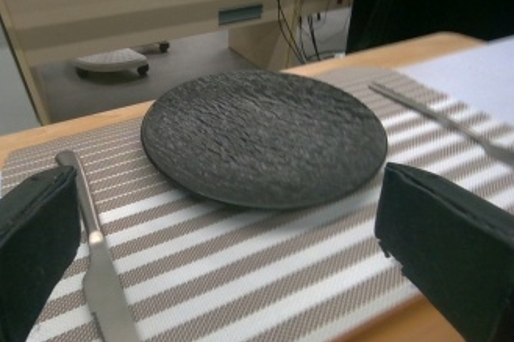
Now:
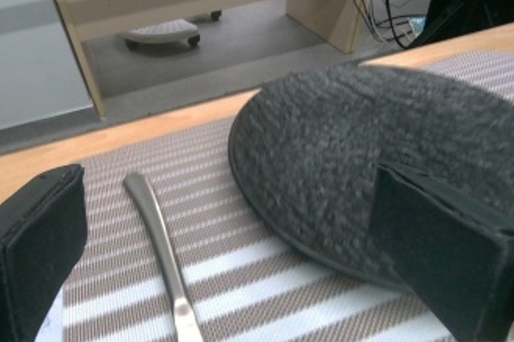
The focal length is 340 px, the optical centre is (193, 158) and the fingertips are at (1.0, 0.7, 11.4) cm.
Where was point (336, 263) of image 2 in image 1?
[226, 199]
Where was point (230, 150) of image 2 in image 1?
[142, 128]
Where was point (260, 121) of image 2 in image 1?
[169, 108]
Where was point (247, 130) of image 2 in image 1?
[158, 114]
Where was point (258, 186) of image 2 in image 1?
[162, 151]
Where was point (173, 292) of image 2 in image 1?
[90, 229]
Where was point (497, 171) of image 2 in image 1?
[337, 141]
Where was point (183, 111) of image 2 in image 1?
[114, 111]
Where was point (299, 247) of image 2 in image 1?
[196, 192]
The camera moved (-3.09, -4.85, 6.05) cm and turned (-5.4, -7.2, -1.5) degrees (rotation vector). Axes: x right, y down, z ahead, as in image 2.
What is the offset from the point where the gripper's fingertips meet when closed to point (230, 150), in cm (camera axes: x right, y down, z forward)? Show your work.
In image 1: (142, 128)
Lens distortion: small
With the camera's turn undone = (142, 128) rotated by (5.4, 7.2, 1.5) degrees = (186, 95)
Shift in y = 95 - 150 = -55 px
Pixels from centre = 95 - 158 = -63 px
Depth = (focal length · move down - pixels from centre · move ahead) / shift = (340 · (-4.85) - (-63) · 6.05) / (-55) = (-1649 - (-381.15)) / (-55) = -1267.85 / (-55) = 23.1 cm
Right of the camera = (x - centre x) · depth / focal length = (230 - 193) · 23.1 / 340 = 2.5 cm
Down from the camera = (y - centre y) · depth / focal length = (150 - 158) · 23.1 / 340 = -0.5 cm
From the fingertips = (right, down, depth) - fingertips = (2.5, -0.5, 23.1) - (1.0, 0.7, 11.4) = (1.5, -1.2, 11.7) cm
Between the fingers? no
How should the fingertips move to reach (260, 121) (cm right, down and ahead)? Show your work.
In image 1: (169, 108)
Lens distortion: small
With the camera's turn undone = (169, 108) rotated by (5.4, 7.2, 1.5) degrees = (214, 75)
Shift in x = 214 - 260 = -46 px
Pixels from centre = 214 - 193 = 21 px
Depth = (focal length · move right - pixels from centre · move ahead) / shift = (340 · (-3.09) - 21 · 6.05) / (-46) = (-1050.6 - 127.05) / (-46) = -1177.65 / (-46) = 25.6 cm
Right of the camera = (x - centre x) · depth / focal length = (260 - 193) · 25.6 / 340 = 5.0 cm
Down from the camera = (y - centre y) · depth / focal length = (121 - 158) · 25.6 / 340 = -2.8 cm
From the fingertips = (right, down, depth) - fingertips = (5.0, -2.8, 25.6) - (1.0, 0.7, 11.4) = (4.0, -3.5, 14.2) cm
Between the fingers? no
